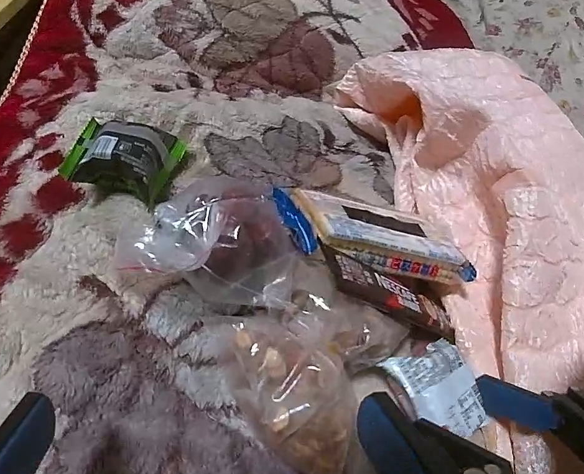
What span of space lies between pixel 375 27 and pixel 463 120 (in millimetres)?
186

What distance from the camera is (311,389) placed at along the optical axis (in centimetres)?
13.7

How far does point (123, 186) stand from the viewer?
195 mm

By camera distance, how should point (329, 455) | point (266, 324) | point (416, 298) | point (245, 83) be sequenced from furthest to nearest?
1. point (245, 83)
2. point (416, 298)
3. point (266, 324)
4. point (329, 455)

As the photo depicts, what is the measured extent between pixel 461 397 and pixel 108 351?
0.175m

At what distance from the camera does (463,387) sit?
0.178m

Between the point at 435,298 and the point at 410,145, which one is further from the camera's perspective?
the point at 410,145

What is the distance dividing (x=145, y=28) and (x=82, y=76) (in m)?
0.073

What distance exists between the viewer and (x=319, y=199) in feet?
0.708

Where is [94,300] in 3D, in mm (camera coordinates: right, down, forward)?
(-91, 28, 158)

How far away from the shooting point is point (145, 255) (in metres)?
0.151

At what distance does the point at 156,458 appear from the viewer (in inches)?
4.62

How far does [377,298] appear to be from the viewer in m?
0.173

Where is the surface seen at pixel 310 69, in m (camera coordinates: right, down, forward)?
(0.024, -0.162, 0.348)

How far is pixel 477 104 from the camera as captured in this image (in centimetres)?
23.1

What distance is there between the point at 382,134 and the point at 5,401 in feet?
1.111

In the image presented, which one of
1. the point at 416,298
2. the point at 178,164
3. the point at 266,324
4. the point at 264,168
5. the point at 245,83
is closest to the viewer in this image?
the point at 266,324

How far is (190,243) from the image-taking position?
0.151 meters

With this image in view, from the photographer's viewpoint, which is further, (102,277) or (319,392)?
(102,277)

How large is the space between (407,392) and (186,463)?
0.355 ft

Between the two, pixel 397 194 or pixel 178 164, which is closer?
pixel 178 164

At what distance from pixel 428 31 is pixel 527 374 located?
14.84 inches

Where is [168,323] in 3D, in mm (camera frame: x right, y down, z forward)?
(-56, 39, 164)
